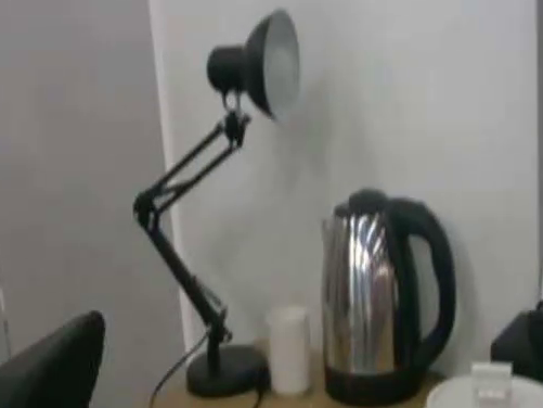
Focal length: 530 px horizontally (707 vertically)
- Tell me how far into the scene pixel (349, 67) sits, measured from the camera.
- ~0.870 m
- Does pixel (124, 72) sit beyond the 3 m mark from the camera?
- No
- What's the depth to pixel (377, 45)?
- ~0.827 m
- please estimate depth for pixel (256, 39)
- ~0.730 m
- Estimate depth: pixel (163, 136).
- ~1.270 m
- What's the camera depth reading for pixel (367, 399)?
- ~0.758 m
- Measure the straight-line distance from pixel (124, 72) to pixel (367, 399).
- ~0.790 m
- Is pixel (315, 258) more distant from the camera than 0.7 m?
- Yes
